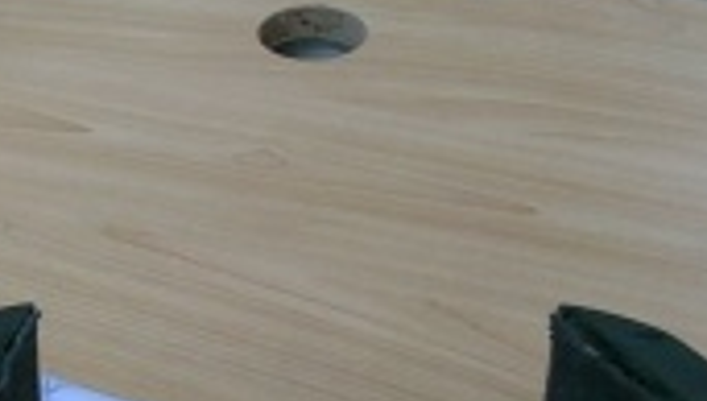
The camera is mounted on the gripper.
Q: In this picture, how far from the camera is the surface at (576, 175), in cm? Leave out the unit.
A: 34.8
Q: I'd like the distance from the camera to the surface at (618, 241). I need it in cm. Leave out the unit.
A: 32.0
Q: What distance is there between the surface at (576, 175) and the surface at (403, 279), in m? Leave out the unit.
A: 0.087
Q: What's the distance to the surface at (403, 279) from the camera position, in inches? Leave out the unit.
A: 11.8
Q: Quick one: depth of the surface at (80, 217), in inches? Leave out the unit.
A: 12.5
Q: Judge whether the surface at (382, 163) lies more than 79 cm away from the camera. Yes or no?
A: No
